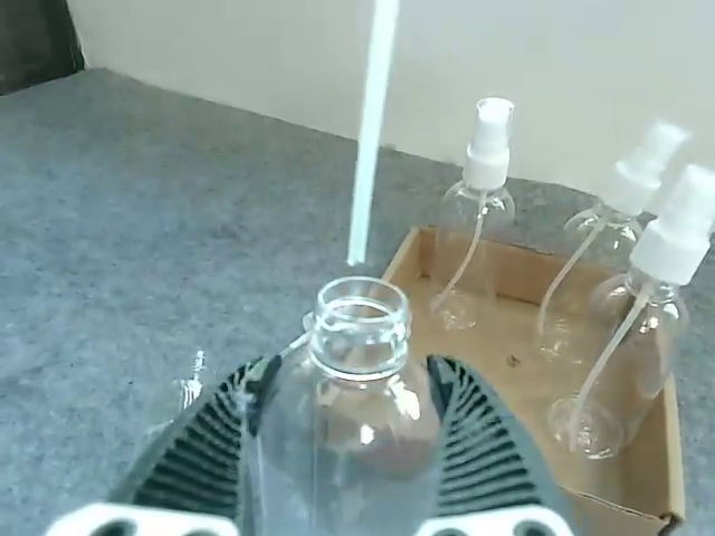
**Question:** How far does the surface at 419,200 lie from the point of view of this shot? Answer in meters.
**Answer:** Around 0.443m.

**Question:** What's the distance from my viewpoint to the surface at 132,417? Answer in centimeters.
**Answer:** Around 26.6cm.

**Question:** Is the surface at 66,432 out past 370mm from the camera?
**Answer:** No.

